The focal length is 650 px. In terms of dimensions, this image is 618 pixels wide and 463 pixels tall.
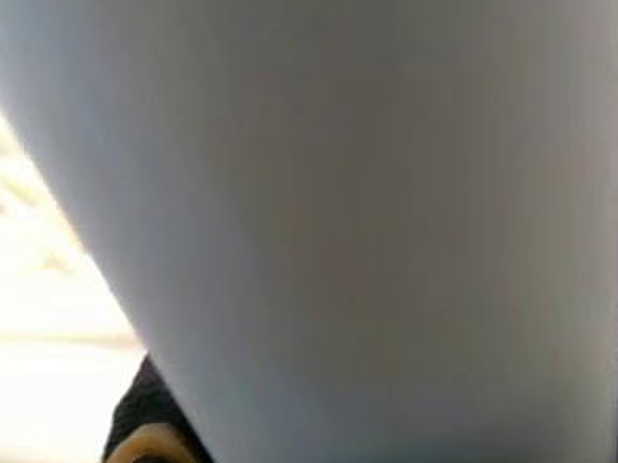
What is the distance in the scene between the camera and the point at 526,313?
60mm

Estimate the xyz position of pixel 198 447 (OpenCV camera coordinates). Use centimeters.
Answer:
(-1.1, 2.2, 6.9)

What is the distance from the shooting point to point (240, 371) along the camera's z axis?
0.063m

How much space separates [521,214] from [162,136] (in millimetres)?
30

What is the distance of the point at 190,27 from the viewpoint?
4.2 cm

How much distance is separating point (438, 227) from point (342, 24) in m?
0.019

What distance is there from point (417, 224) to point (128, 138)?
23mm

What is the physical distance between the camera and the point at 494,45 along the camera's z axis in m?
0.045

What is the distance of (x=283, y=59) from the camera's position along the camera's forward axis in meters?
0.043

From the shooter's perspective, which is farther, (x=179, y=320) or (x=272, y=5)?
(x=179, y=320)

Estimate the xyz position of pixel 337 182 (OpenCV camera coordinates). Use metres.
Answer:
(0.002, -0.004, 0.049)

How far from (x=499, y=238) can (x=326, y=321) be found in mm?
17

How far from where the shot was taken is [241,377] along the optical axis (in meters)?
0.064

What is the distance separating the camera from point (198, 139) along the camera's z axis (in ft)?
0.156

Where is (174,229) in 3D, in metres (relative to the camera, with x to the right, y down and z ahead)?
(-0.011, 0.000, 0.054)

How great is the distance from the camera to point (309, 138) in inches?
1.84

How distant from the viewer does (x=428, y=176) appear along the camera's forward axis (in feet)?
0.163

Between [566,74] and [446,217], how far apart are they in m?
0.015
